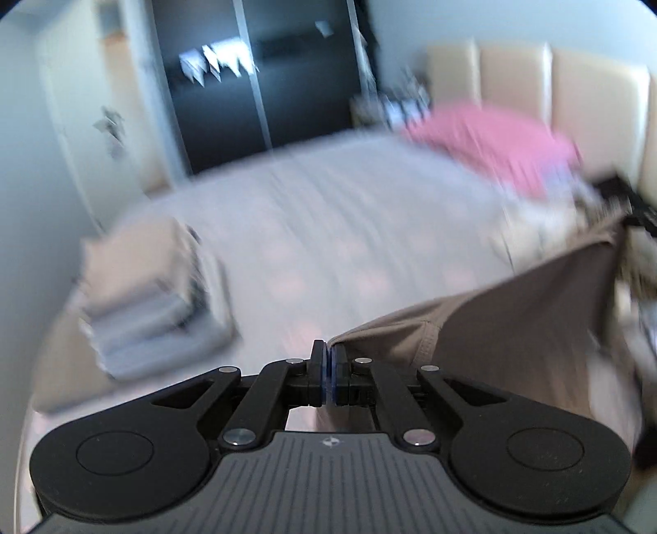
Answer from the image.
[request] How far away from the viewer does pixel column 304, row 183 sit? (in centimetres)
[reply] 110.9
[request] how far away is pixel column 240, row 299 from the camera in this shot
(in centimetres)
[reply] 63.9
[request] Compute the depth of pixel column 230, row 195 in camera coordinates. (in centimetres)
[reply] 116.2
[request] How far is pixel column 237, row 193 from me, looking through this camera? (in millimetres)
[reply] 1159
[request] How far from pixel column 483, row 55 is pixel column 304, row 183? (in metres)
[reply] 1.123
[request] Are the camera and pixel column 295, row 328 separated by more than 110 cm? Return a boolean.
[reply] false
